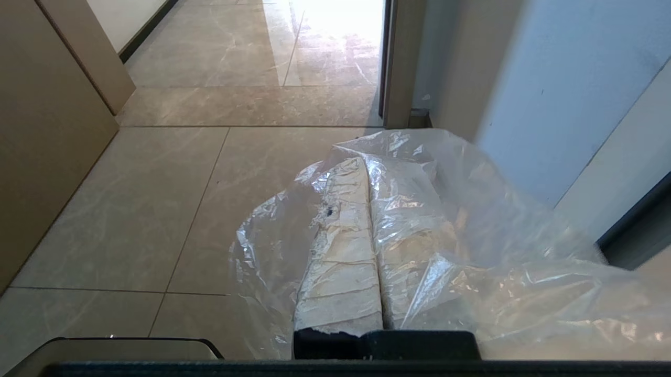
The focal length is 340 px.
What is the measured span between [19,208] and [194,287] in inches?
19.69

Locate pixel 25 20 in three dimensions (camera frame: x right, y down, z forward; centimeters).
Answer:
(-80.2, -44.0, 87.7)

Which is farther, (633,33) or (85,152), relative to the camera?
(85,152)

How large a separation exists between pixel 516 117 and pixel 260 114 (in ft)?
2.99

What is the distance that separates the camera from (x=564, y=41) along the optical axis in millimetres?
420

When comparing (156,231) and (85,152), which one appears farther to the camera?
(85,152)

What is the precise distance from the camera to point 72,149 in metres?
1.01

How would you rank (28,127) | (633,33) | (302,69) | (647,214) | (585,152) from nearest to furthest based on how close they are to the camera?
(633,33)
(585,152)
(647,214)
(28,127)
(302,69)

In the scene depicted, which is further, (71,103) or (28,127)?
(71,103)

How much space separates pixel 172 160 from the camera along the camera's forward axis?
1103 mm

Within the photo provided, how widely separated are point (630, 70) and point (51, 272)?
3.884 ft

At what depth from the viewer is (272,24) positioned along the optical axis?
1707 mm

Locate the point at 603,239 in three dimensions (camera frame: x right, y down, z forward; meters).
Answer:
(0.401, 0.073, 0.499)

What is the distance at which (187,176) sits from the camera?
1055mm

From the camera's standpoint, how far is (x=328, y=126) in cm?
118.3

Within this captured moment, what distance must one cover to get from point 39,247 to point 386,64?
1.11 m

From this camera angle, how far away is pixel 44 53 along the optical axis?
3.033 ft

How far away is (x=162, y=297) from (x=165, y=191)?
34.4cm

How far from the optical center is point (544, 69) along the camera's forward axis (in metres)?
0.46

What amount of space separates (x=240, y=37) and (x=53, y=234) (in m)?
1.16

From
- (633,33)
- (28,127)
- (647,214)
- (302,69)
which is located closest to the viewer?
(633,33)

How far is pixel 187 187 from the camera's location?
1.02 m

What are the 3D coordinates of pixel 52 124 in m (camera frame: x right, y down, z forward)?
(-0.796, -0.184, 0.949)
